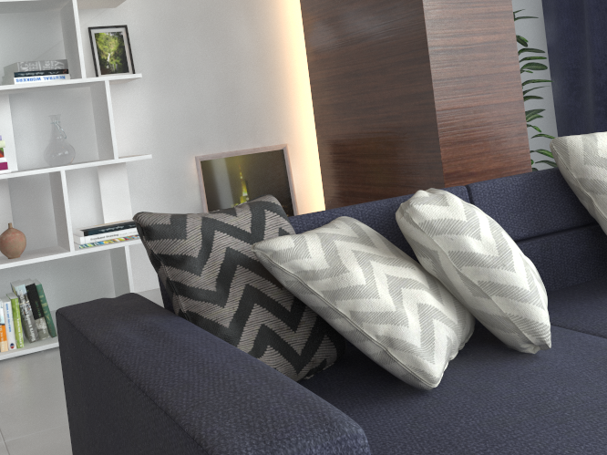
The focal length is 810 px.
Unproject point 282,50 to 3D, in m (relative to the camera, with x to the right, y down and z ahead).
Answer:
(-0.11, -0.91, 4.10)

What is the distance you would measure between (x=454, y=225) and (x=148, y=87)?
98.2 inches

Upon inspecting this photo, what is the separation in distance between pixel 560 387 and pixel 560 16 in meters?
3.64

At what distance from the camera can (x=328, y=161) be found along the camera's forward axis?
402cm

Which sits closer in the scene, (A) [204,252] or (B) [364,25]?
(A) [204,252]

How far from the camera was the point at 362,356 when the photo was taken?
176cm

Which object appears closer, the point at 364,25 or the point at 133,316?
the point at 133,316

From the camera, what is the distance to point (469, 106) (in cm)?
322

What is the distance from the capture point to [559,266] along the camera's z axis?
2.15m

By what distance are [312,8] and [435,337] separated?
2.71 m

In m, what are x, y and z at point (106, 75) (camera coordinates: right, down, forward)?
(-0.91, -0.70, 3.67)

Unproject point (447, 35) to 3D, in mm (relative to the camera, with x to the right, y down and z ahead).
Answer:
(575, -766, 3151)

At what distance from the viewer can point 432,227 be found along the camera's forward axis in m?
1.62

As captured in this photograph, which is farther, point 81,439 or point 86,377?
point 81,439

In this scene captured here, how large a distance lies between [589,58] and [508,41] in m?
1.39

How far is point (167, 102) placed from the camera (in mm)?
3851

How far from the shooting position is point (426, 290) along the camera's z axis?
5.24 ft

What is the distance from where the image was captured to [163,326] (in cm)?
139

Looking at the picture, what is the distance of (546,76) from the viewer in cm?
475

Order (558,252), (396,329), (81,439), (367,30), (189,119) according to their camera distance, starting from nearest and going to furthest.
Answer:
(396,329)
(81,439)
(558,252)
(367,30)
(189,119)

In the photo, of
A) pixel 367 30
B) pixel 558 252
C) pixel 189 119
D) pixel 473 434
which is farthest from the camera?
pixel 189 119

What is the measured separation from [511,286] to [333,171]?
2.42 m

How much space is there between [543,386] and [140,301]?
2.57 feet
